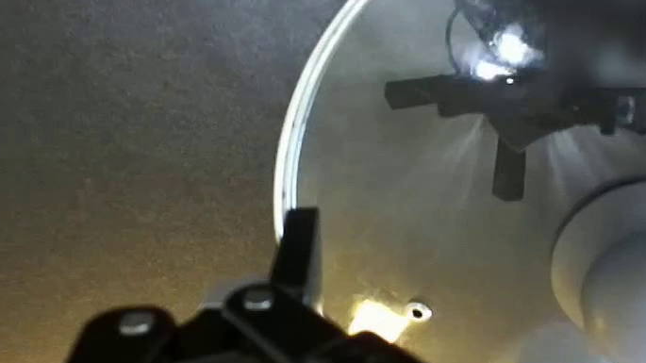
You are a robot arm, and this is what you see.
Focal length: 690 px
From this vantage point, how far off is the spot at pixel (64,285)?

32.1 centimetres from the camera.

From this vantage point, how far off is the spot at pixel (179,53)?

26.9 centimetres from the camera.

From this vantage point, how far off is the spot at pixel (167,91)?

27.6 centimetres from the camera.

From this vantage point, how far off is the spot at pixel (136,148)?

28.8 centimetres from the camera.

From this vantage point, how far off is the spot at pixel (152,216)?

29.8 centimetres from the camera.

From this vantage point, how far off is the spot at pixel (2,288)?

32.8 centimetres from the camera.

